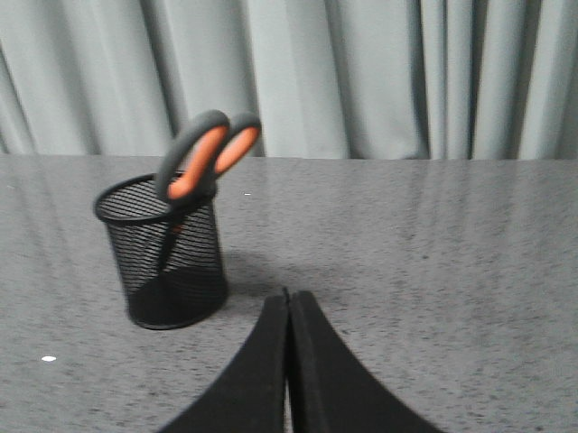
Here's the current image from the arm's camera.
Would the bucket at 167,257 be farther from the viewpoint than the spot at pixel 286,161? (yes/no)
no
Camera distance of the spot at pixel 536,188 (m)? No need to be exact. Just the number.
0.50
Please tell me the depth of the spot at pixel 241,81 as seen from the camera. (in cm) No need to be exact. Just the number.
66
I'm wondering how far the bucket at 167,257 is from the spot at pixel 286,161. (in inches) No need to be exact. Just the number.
14
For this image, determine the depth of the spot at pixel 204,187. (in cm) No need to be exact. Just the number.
30
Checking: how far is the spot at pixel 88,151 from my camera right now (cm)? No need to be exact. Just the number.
77
